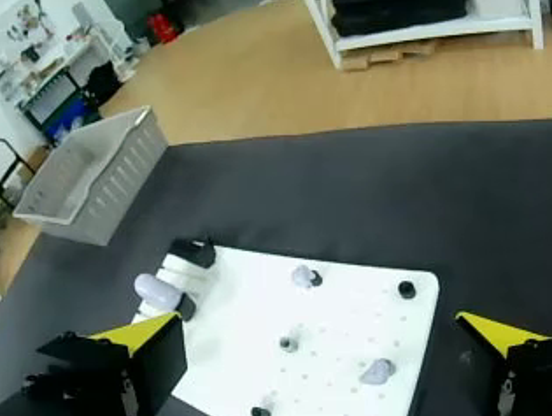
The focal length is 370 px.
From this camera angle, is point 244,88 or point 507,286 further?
point 244,88

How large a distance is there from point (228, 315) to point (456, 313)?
19.8cm

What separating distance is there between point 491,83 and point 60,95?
14.761 ft

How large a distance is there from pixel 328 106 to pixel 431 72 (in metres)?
0.557

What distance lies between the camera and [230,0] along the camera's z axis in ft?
13.078

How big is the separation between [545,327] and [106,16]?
19.880 feet

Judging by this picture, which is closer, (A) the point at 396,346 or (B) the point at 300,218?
(A) the point at 396,346

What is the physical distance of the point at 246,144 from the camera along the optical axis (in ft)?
1.676

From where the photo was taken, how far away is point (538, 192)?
0.841ft

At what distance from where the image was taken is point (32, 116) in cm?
354.8

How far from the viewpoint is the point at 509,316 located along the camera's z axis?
0.215 m

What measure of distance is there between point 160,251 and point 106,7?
5.777 m

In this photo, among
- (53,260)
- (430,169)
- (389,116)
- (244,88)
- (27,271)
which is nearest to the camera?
(430,169)

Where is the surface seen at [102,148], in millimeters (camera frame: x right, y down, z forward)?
(-378, -122, 734)

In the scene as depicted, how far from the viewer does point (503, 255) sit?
244 millimetres

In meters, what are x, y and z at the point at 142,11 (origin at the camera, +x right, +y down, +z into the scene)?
(-2.018, -2.766, 4.587)

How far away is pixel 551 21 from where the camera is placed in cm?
144.7

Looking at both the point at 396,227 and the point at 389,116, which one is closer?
the point at 396,227

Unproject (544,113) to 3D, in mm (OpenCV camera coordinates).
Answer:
(1053, -374, 1159)

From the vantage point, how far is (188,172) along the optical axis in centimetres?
54.1

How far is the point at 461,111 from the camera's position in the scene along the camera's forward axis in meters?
1.388

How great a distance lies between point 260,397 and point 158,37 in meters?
5.297

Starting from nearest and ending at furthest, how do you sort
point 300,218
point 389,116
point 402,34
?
point 300,218, point 389,116, point 402,34
